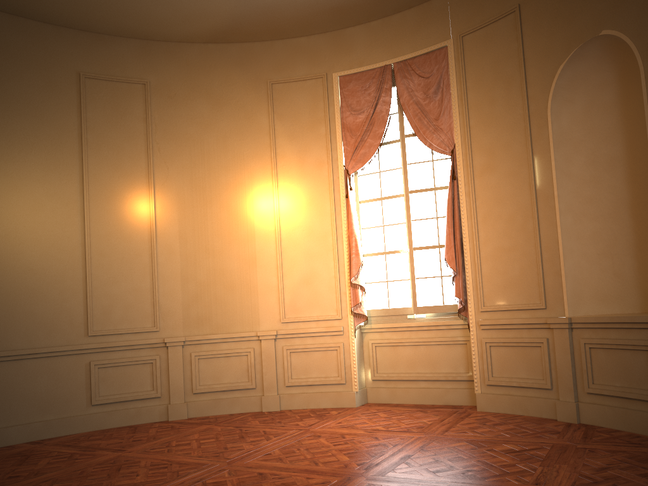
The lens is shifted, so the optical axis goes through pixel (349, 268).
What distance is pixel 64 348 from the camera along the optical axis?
566 centimetres

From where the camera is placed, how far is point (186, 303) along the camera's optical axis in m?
6.25

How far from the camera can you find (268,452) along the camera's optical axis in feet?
14.5

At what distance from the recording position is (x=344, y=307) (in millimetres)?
6243

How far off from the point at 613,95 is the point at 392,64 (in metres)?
2.37

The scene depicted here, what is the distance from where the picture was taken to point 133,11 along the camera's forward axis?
5774 millimetres

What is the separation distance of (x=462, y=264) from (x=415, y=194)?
94cm

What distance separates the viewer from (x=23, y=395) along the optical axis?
5.43 m

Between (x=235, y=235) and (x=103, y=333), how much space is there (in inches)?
68.2

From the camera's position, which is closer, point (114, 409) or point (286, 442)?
point (286, 442)

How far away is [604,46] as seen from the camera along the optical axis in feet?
15.2

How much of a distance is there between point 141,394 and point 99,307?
1022 mm

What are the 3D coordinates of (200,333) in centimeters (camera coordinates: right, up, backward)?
(-167, -72, -626)

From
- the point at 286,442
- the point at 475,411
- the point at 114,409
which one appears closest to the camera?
the point at 286,442

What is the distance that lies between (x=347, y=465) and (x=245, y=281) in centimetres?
301

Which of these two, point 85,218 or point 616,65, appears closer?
point 616,65

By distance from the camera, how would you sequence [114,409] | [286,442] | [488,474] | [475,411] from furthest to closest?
[114,409] > [475,411] > [286,442] > [488,474]

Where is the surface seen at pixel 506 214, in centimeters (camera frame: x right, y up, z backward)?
(148, 52, -532)

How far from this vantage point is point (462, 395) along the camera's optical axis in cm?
584

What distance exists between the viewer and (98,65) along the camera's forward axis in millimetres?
6125

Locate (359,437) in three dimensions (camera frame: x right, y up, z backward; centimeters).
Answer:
(8, -141, -470)

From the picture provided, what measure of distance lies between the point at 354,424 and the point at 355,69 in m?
3.86

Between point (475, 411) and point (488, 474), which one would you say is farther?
point (475, 411)
